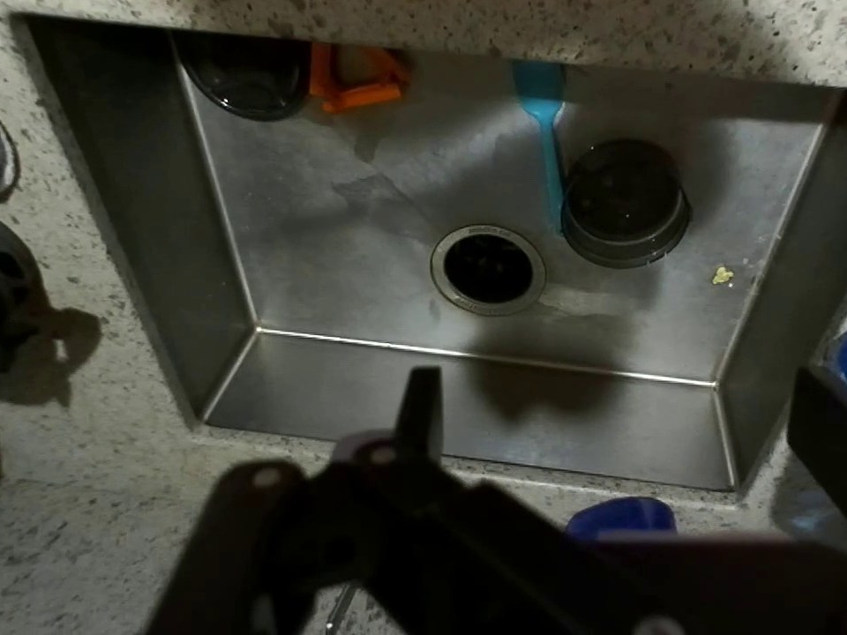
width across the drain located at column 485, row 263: 4.5 inches.
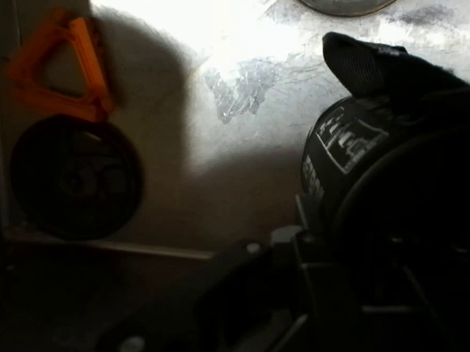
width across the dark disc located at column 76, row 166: 4.3 inches.
